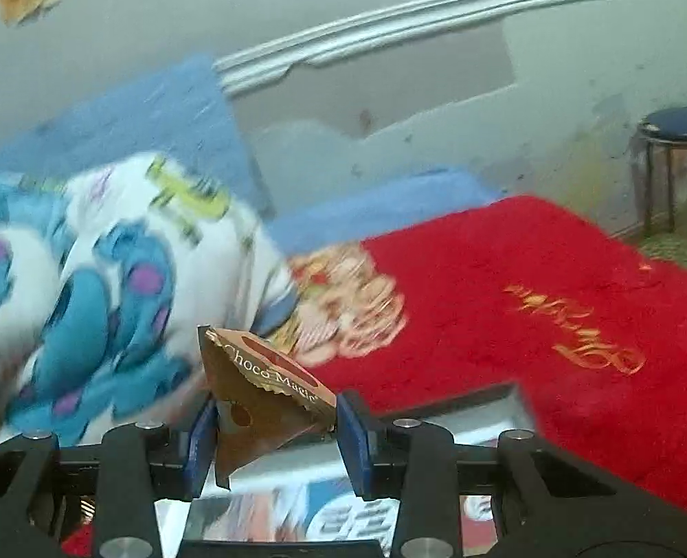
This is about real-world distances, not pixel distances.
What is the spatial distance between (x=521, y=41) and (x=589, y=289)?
0.932m

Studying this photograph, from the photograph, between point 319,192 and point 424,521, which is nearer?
point 424,521

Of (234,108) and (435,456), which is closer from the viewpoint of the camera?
(435,456)

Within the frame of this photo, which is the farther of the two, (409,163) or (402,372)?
(409,163)

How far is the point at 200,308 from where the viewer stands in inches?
18.98

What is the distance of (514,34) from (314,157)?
0.626 metres

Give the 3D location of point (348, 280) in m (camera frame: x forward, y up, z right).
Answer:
(0.697, -0.002, 0.007)

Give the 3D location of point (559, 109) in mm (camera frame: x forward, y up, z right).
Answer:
(1264, 456, 603)

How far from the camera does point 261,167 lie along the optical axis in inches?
46.24

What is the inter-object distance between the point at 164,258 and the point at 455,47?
3.244 ft

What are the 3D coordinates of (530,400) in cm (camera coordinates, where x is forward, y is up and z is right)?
(39.2, -9.8, 15.4)

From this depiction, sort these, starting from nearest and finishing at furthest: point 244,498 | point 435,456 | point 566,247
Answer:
point 435,456
point 244,498
point 566,247

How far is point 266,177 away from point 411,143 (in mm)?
365

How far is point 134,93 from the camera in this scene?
1047mm

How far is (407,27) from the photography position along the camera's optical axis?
1.120m

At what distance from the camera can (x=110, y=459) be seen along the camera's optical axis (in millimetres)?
78

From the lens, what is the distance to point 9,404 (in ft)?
1.442

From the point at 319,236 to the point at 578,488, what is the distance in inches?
32.53

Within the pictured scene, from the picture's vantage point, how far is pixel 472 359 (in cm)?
47.3

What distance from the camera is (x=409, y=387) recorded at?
0.468 m

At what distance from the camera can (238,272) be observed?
56.3 cm

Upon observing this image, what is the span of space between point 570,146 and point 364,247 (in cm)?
87.4

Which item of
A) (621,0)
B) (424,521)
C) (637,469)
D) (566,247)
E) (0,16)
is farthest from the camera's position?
(621,0)
